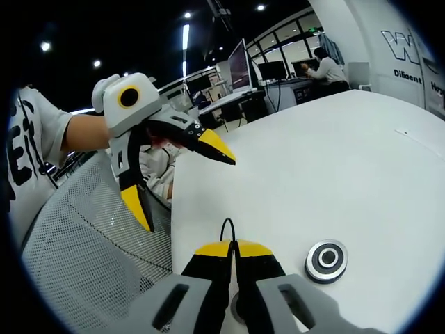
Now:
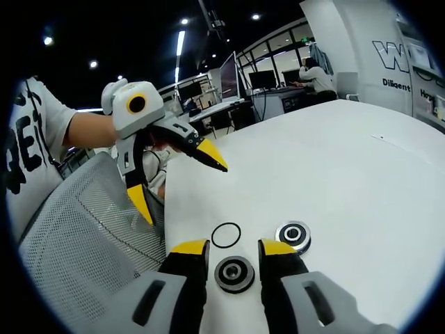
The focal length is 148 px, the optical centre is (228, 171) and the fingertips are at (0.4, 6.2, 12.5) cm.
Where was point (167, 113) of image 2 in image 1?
[165, 106]
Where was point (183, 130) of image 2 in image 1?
[183, 122]
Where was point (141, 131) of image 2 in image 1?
[136, 127]
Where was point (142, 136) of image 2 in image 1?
[138, 133]
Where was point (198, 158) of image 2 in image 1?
[201, 151]
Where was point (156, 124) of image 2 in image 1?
[152, 119]
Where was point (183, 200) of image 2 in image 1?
[191, 199]
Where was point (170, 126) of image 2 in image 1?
[168, 119]
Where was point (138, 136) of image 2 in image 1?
[133, 133]
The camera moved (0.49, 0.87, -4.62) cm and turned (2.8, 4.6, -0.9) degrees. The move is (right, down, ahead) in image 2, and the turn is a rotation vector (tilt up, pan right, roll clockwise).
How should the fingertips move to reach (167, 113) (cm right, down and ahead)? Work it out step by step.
In image 1: (165, 106)
Lens distortion: noticeable, but triangulation still works here
With the camera's turn undone = (165, 106) rotated by (-2.8, -4.6, 0.9) degrees = (153, 111)
Disparity in x = 153 - 167 = -14 px
Pixels from centre = 153 - 228 = -75 px
Depth = (focal length · move right - pixels from centre · move ahead) / disparity = (148 · 0.49 - (-75) · (-4.62)) / (-14) = (72.52 - 346.5) / (-14) = -273.98 / (-14) = 19.6 cm
Right of the camera ≈ -9.2 cm
Down from the camera ≈ -8.6 cm
From the fingertips = (right, down, depth) - fingertips = (-9.2, -8.6, 19.6) - (0.4, 6.2, 12.5) = (-9.6, -14.8, 7.1) cm
Would closing now pinch that exact spot? no
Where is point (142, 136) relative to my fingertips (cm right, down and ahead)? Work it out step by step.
In image 1: (138, 133)
Lens distortion: too large to triangulate
Estimated depth ≈ 19.1 cm
Right of the camera ≈ -13.0 cm
Down from the camera ≈ -5.2 cm
From the fingertips = (right, down, depth) - fingertips = (-13.0, -5.2, 19.1) - (0.4, 6.2, 12.5) = (-13.4, -11.4, 6.6) cm
Would closing now pinch that exact spot? no
